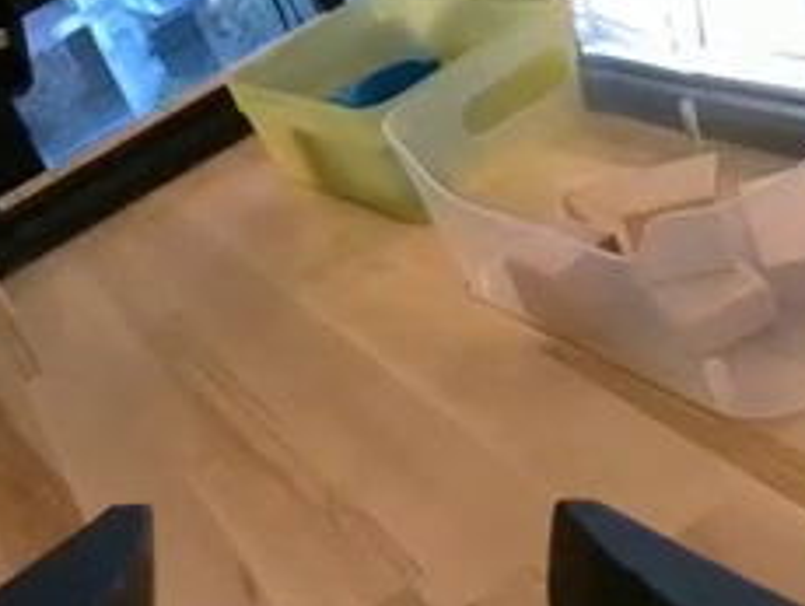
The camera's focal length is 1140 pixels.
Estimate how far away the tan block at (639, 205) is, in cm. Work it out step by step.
Real size ~ 5.2 cm
Endpoints: (588, 223), (714, 181)
Size in pixels = sqrt((714 - 588)**2 + (223 - 181)**2) = 133 px
Depth = focal length * real size / size in pixels = 1140 * 5.2 / 133 = 44.6 cm
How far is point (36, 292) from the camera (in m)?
0.706
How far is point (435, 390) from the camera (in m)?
0.438
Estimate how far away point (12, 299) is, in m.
0.719
